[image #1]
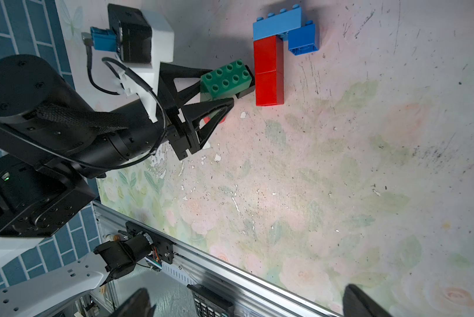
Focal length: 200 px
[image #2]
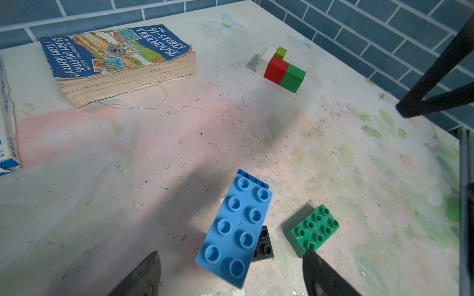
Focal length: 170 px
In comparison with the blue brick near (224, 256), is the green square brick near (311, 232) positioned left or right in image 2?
right
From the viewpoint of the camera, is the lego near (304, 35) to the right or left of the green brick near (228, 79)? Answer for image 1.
right
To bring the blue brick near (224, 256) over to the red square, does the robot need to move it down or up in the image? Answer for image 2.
up
